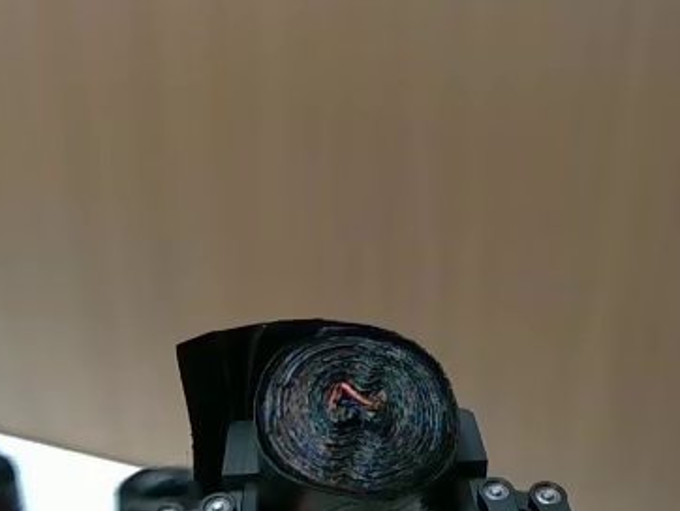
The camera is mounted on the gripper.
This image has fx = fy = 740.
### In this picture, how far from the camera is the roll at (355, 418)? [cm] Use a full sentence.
Measured from the camera, the roll at (355, 418) is 14.3 cm away.

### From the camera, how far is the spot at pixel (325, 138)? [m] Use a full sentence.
The camera sees the spot at pixel (325, 138) at a depth of 0.450 m.

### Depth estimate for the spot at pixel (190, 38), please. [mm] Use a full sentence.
From the viewpoint of this photo, the spot at pixel (190, 38) is 452 mm away.

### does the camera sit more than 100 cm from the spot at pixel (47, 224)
No

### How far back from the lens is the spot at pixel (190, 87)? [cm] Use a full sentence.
From where the picture was taken, the spot at pixel (190, 87) is about 46.5 cm away.

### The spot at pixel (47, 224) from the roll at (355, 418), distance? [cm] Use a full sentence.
The roll at (355, 418) lies at a distance from the spot at pixel (47, 224) of about 45.9 cm.

